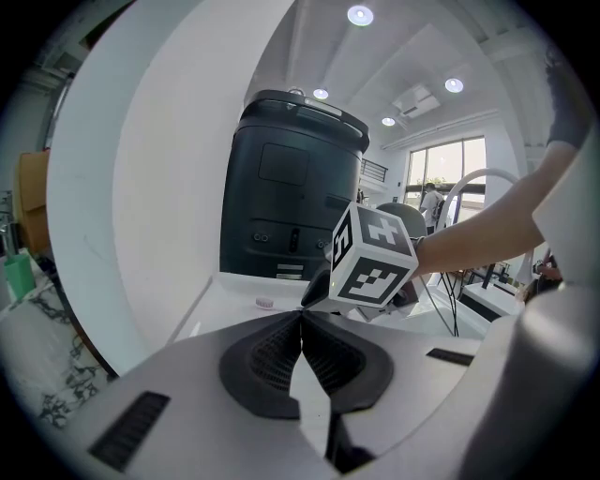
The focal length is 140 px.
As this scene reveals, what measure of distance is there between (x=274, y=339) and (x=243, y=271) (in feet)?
1.517

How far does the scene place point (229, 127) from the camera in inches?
8.14

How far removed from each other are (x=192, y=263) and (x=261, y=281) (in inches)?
5.20

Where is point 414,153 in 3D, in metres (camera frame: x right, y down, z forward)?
(4.678, -3.546, 4.253)

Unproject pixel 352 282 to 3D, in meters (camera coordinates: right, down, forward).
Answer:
(0.048, 0.038, 0.119)

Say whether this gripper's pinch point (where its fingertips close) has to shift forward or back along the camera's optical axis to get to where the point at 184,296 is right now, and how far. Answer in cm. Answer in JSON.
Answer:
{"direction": "forward", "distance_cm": 4.8}

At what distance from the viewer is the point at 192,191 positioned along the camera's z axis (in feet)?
0.508

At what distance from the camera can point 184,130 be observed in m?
0.101

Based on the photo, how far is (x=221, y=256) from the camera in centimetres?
47.2

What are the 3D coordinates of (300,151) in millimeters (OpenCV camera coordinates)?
(4, -296, 425)

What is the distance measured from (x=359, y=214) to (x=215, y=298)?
25.7cm

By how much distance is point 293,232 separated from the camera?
491 mm

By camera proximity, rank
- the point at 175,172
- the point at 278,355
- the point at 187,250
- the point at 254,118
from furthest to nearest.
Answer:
the point at 254,118 → the point at 187,250 → the point at 175,172 → the point at 278,355

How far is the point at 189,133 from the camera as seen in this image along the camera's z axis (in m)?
0.112

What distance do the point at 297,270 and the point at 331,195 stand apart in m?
0.305

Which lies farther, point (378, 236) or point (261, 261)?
point (261, 261)

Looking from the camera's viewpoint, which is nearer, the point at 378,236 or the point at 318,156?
the point at 378,236

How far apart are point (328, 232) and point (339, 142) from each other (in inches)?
13.38

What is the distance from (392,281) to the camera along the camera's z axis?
0.372ft

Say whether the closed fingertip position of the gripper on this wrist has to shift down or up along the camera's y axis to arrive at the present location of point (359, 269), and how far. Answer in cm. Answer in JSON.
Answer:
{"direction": "up", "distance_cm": 2.9}

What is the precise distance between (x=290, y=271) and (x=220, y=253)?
261 mm

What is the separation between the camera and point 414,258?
10.4cm

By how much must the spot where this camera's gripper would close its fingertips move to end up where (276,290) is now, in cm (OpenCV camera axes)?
(-5.4, 4.6, 16.3)

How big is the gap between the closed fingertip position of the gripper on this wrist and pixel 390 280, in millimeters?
77

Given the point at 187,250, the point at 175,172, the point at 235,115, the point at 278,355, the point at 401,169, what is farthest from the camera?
the point at 401,169

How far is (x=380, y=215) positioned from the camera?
136 millimetres
